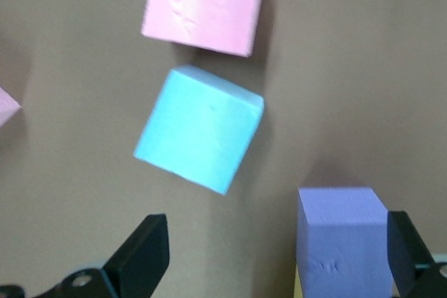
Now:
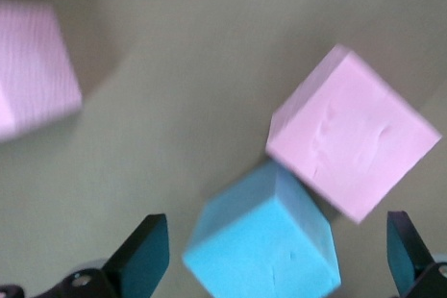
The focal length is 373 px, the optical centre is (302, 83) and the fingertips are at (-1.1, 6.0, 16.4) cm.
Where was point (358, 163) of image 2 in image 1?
[217, 11]
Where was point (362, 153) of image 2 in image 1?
[215, 1]
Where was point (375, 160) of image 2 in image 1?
[228, 1]
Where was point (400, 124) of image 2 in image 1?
out of view
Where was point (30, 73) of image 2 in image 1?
out of view
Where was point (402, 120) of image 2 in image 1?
out of view
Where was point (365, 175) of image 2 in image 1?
[228, 17]
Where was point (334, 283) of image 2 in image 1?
[257, 112]
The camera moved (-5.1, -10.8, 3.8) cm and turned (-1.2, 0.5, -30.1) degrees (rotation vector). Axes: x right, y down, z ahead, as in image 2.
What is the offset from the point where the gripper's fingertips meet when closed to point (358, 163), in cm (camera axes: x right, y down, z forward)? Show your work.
Match in image 1: (217, 11)
Lens distortion: small
Without the rotation = (217, 11) rotated by (1.2, -0.5, 30.1) degrees = (263, -31)
Shift in y = -31 - 163 = -194 px
Pixels from centre = -31 - 83 = -114 px
Depth = (focal length × move down - pixels from centre × move ahead) / shift = (373 × (-10.8) - (-114) × 3.8) / (-194) = (-4028.4 - (-433.2)) / (-194) = -3595.2 / (-194) = 18.5 cm
Right of the camera = (x - centre x) × depth / focal length = (358 - 302) × 18.5 / 373 = 2.8 cm
Down from the camera = (y - centre y) × depth / focal length = (163 - 83) × 18.5 / 373 = 4.0 cm
Offset = (right, down, depth) - fingertips = (2.8, 4.0, 18.5) - (-1.1, 6.0, 16.4) = (3.9, -2.0, 2.1) cm
Between the fingers? no
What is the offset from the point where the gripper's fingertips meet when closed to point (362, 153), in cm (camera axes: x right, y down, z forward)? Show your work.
Match in image 1: (215, 1)
Lens distortion: small
Without the rotation = (215, 1) rotated by (1.2, -0.5, 30.1) degrees = (266, -41)
Shift in y = -41 - 153 = -194 px
Pixels from centre = -41 - 83 = -124 px
Depth = (focal length × move down - pixels from centre × move ahead) / shift = (373 × (-10.8) - (-124) × 3.8) / (-194) = (-4028.4 - (-471.2)) / (-194) = -3557.2 / (-194) = 18.3 cm
Right of the camera = (x - centre x) × depth / focal length = (362 - 302) × 18.3 / 373 = 2.9 cm
Down from the camera = (y - centre y) × depth / focal length = (153 - 83) × 18.3 / 373 = 3.4 cm
Offset = (right, down, depth) - fingertips = (2.9, 3.4, 18.3) - (-1.1, 6.0, 16.4) = (4.0, -2.6, 1.9) cm
Between the fingers? no
